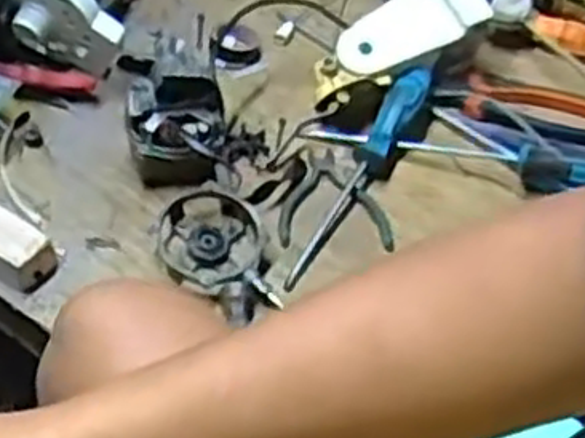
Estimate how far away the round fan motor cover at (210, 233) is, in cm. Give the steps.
Opposite edges: (211, 183), (211, 295)
True span ≈ 9.2 cm
Span in the image = 295 - 183 = 112 px
Focal length ≈ 1040 px
Depth = focal length · true span / span in the image = 1040 · 9.2 / 112 = 85.4 cm
